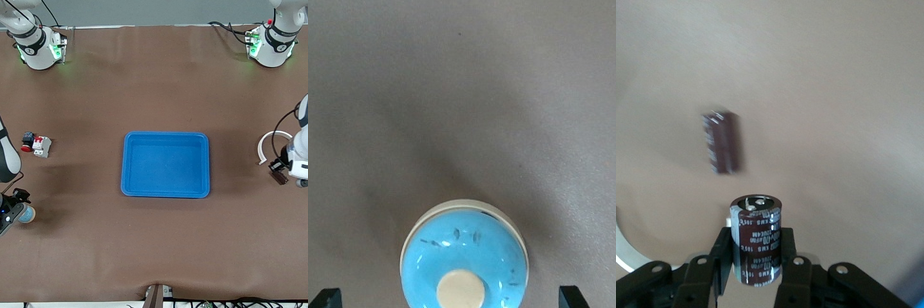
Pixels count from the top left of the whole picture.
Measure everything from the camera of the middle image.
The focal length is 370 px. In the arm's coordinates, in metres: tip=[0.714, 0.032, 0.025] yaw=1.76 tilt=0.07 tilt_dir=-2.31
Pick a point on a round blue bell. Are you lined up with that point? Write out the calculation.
Round blue bell: at (465, 269)
Going straight down, the gripper lands at: (450, 293)
Error right in the image ≈ 0.007 m
Error up in the image ≈ 0.015 m
Image right, in the arm's axes = (cos(yaw), sin(yaw)) = (cos(1.76), sin(1.76)) = (-0.188, 0.982)
Image up, in the arm's axes = (-sin(yaw), cos(yaw)) = (-0.982, -0.188)
Move = error right * image right + error up * image up = 0.007 * (-0.188, 0.982) + 0.015 * (-0.982, -0.188) = (-0.016, 0.004) m
Target = tip + move = (0.714, 0.032) + (-0.016, 0.004) = (0.698, 0.036) m
Distance to move = sqrt((-0.016)^2 + 0.004^2) = 0.016 m
Lined up (within 0.02 m)? 0.016 < 0.02, so yes
